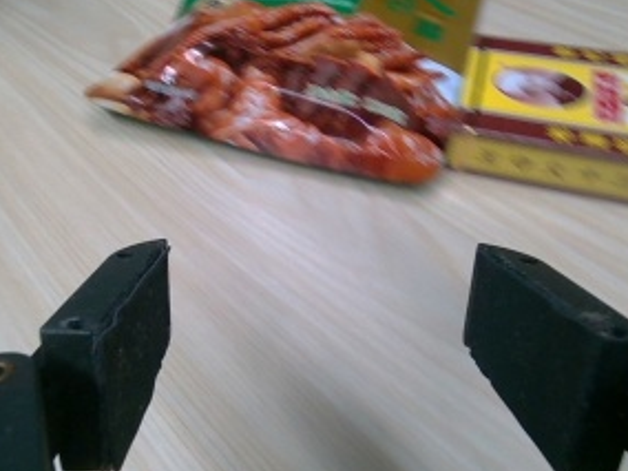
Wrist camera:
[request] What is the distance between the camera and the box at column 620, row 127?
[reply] approximately 7.0 inches
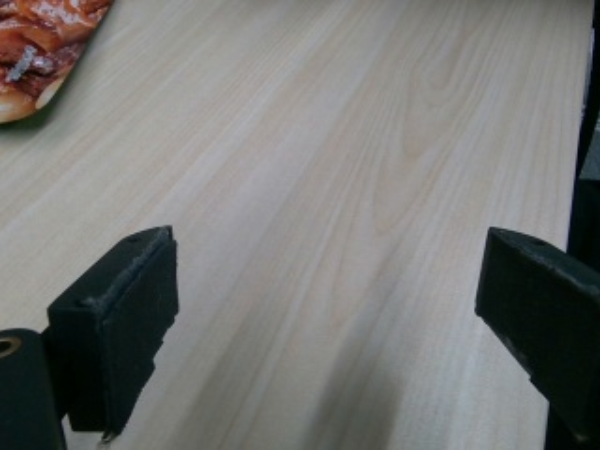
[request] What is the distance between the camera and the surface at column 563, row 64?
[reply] approximately 8.7 inches
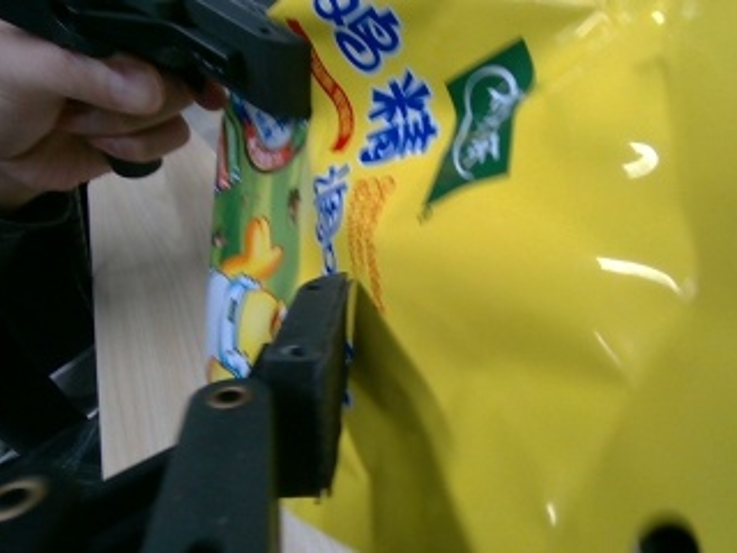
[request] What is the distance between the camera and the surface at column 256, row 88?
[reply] approximately 5.6 inches
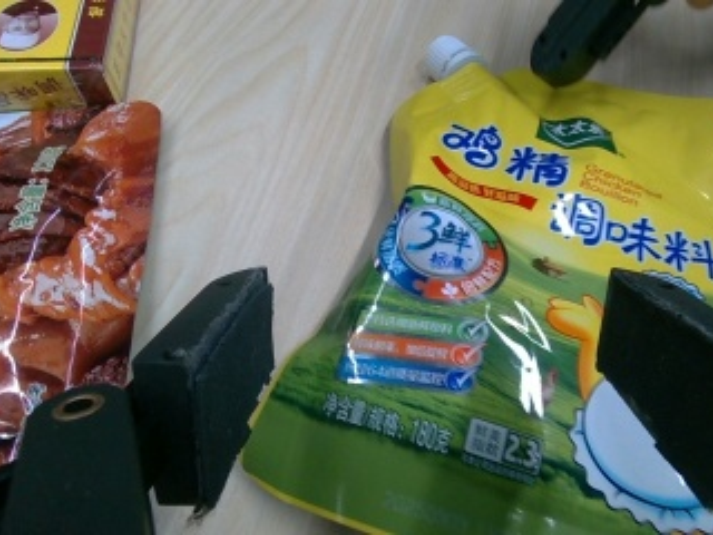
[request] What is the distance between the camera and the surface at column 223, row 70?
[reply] approximately 8.6 inches
